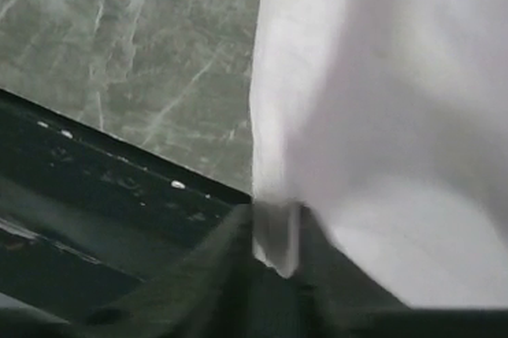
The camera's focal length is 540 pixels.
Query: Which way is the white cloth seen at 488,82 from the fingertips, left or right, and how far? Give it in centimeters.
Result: 6.8 right
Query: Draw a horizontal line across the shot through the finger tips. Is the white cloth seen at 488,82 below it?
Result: no
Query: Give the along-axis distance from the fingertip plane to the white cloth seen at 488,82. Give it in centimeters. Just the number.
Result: 4.7
